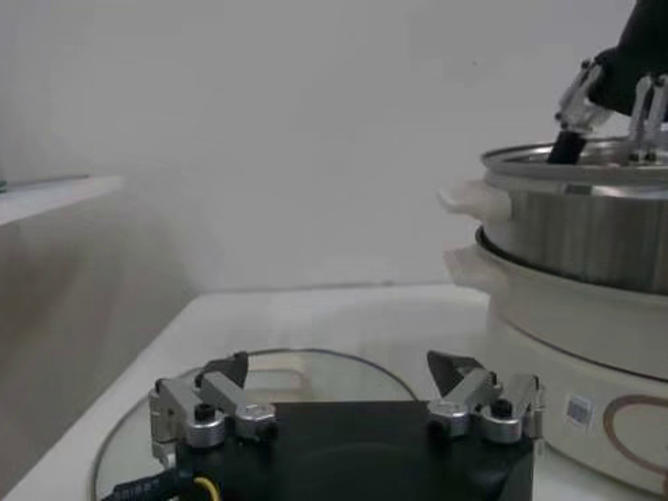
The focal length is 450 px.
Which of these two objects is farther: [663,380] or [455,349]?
[455,349]

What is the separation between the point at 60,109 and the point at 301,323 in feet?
1.639

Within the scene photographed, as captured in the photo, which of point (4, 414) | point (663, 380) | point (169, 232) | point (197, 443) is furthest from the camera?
point (4, 414)

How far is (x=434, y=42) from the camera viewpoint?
0.631 meters

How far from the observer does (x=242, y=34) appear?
0.637m

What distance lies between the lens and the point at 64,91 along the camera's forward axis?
667 millimetres

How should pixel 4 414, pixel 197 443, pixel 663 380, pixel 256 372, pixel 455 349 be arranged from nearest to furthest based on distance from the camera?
pixel 197 443, pixel 663 380, pixel 256 372, pixel 455 349, pixel 4 414

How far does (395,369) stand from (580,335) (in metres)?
0.215

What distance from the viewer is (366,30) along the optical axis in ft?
2.067

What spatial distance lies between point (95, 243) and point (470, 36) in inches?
26.00

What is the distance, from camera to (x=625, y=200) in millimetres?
261

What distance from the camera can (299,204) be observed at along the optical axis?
27.62 inches

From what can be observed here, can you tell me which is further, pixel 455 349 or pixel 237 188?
pixel 237 188

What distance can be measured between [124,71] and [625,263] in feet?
2.231

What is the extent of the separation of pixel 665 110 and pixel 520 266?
13.7 centimetres

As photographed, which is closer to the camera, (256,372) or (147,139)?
(256,372)

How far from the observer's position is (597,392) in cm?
29.8

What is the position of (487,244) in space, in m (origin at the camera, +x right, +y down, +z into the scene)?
(0.126, -0.005, 0.373)

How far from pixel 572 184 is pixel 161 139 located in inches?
23.27

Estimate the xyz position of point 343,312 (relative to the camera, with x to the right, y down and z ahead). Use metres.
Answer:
(0.013, 0.087, 0.633)

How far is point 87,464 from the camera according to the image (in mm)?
362

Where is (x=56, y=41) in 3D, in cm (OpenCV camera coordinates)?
(-41.5, -31.2, 64.8)

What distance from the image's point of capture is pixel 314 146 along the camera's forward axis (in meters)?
0.676
